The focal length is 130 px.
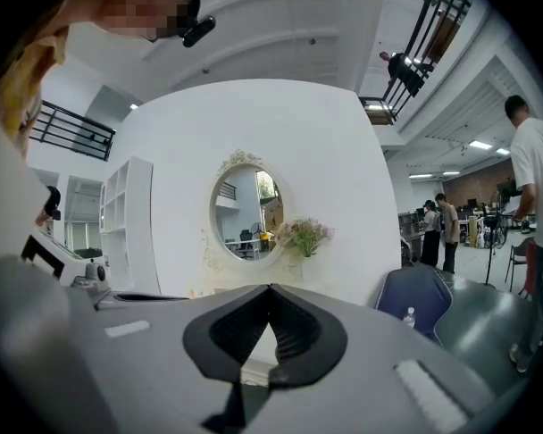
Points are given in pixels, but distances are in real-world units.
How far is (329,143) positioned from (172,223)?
121.4 cm

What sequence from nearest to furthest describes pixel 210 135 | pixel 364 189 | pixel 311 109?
pixel 364 189 → pixel 311 109 → pixel 210 135

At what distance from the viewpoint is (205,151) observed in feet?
2.778

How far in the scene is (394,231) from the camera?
0.590 m

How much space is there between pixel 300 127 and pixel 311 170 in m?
0.287

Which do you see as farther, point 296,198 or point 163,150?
point 163,150

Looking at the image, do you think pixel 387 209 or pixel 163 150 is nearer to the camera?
pixel 387 209

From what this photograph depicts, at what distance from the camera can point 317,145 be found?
693mm

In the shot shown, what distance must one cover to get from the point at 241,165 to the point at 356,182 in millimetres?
657

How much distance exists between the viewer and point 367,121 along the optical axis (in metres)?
0.645

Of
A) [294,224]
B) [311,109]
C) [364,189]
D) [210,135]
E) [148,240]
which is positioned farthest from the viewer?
[148,240]

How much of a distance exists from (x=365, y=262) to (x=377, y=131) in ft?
8.357

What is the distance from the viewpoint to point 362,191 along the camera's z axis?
63.9cm

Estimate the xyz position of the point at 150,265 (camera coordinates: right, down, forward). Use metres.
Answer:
(-1.078, 0.431, 0.919)

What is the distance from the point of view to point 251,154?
756 mm

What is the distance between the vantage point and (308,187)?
69.7cm

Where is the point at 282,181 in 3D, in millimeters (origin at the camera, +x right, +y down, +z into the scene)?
(59, -187, 701)

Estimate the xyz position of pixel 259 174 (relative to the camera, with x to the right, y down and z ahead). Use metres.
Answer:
(-0.070, -0.247, 0.762)

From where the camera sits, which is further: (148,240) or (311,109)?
(148,240)

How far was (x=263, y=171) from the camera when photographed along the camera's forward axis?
2.454ft

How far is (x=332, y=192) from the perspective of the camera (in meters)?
0.671

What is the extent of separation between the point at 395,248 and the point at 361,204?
1.074ft

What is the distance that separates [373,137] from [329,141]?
297 millimetres
